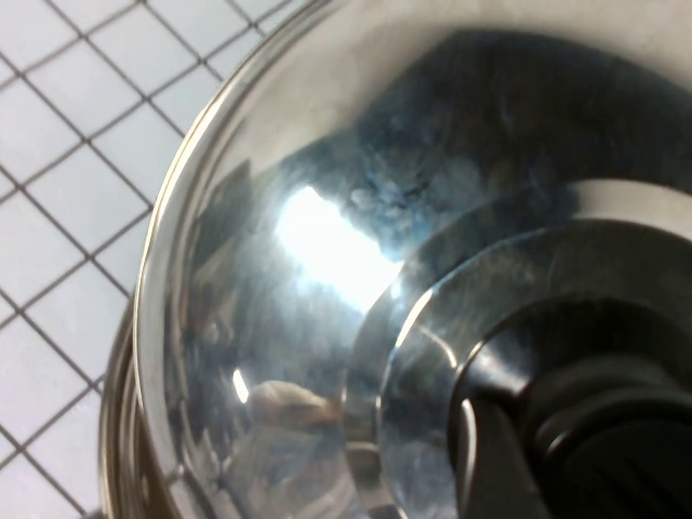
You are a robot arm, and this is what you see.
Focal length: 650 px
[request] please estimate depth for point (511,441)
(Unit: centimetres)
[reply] Close to 9.8 cm.
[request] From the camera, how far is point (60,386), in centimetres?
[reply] 30.0 cm.
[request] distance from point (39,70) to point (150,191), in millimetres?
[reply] ~86 mm
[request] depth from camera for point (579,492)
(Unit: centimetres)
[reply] Around 11.1 cm.
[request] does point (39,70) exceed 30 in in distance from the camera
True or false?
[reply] False.
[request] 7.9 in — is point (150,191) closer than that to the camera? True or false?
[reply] False.
